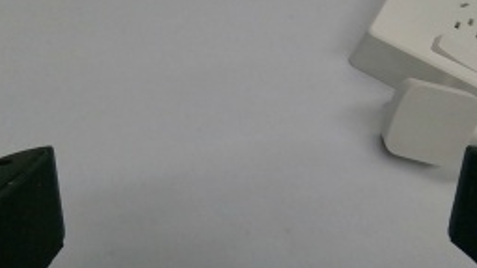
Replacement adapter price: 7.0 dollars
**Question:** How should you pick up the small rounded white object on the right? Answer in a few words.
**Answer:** Grip it gently by opposite sides.

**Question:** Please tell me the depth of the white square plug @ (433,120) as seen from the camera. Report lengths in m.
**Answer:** 0.182 meters

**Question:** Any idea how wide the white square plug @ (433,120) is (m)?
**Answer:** 0.038 meters

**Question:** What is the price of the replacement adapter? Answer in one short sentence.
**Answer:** The replacement adapter costs 7.0 dollars.

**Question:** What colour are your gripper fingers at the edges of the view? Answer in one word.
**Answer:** Black

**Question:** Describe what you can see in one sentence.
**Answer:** A white, rounded square plug-like object lies beside a white object with small dark holes on a plain pale grey surface, with two dark gripper fingers at the left and right edges.

